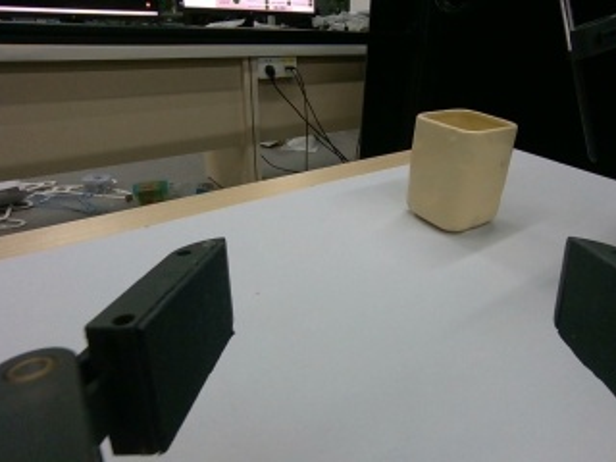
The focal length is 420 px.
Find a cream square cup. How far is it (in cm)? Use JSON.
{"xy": [461, 168], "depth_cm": 42.1}
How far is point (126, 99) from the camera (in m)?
1.409
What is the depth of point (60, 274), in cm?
34.1
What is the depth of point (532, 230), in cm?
49.2
